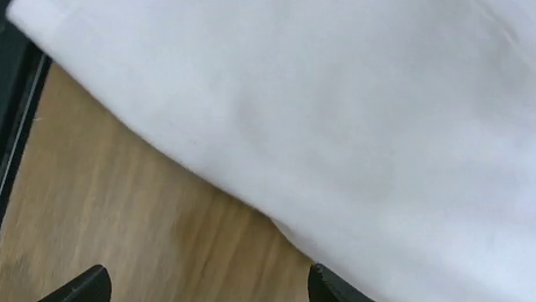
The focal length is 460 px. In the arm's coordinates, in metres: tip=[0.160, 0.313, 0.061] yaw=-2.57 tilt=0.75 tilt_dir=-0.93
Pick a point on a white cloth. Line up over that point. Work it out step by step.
White cloth: pixel (336, 77)
Going straight down, the gripper lands at: (218, 246)
Error right in the image ≈ 0.049 m
Error up in the image ≈ 0.069 m
Image right, in the arm's axes = (cos(yaw), sin(yaw)) = (cos(-2.57), sin(-2.57)) = (-0.841, -0.541)
Image up, in the arm's axes = (-sin(yaw), cos(yaw)) = (0.541, -0.841)
Move = error right × image right + error up × image up = 0.049 × (-0.841, -0.541) + 0.069 × (0.541, -0.841) = (-0.004, -0.085) m
Goal = tip + move = (0.160, 0.313) + (-0.004, -0.085) = (0.156, 0.228) m
Distance to move = √((-0.004)² + (-0.085)²) = 0.085 m
Lined up before the move (within 0.02 m)? 0.085 ≥ 0.02, so no
